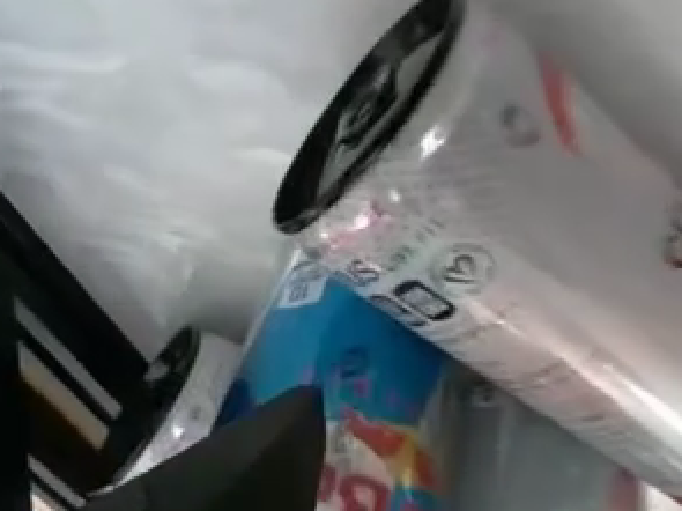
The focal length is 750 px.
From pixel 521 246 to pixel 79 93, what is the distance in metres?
0.119

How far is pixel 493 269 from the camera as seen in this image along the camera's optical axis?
0.417 ft

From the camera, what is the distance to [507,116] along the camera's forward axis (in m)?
0.123

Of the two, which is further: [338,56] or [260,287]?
[260,287]

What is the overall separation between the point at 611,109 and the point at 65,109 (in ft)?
0.431

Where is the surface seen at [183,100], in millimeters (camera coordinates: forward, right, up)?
(186, -36, 36)

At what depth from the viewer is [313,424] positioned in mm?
100

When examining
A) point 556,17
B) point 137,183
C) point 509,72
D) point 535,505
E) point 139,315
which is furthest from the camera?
point 139,315

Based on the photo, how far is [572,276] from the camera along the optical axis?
130 mm

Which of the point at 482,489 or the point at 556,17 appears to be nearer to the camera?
the point at 556,17

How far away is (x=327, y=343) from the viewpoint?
156mm

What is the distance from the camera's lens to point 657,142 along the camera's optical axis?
162mm

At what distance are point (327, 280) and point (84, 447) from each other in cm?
13.5

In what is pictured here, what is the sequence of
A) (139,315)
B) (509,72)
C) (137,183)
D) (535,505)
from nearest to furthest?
(509,72) < (535,505) < (137,183) < (139,315)

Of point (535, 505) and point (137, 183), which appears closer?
point (535, 505)

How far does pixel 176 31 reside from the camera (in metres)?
0.173

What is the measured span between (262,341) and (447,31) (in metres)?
0.078

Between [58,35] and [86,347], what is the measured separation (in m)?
0.103

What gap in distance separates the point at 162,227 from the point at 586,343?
0.420ft

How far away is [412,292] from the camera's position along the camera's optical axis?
0.432ft

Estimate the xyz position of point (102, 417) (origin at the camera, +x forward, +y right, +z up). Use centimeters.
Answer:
(25.5, -7.6, -5.3)

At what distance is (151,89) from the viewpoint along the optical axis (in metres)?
0.186

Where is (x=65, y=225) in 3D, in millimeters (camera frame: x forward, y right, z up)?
(226, -77, 8)
